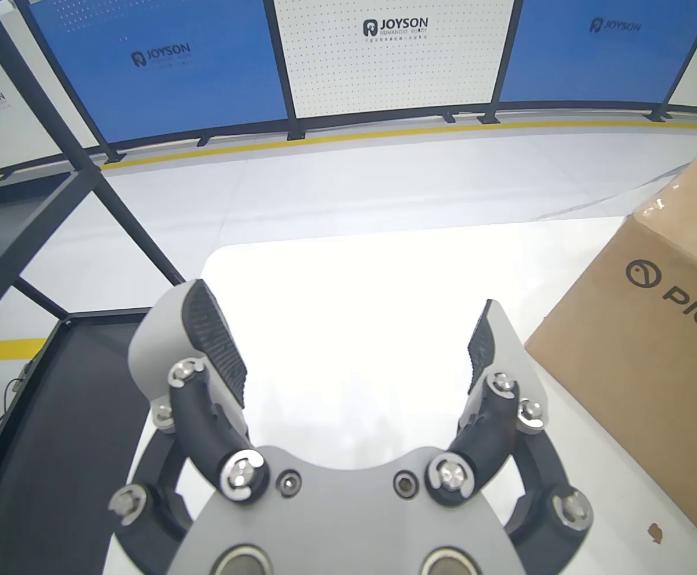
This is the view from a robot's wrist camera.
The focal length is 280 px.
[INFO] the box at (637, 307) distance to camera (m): 0.17
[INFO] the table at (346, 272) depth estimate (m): 0.36
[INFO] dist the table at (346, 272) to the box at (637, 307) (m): 0.27
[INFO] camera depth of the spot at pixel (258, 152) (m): 1.98
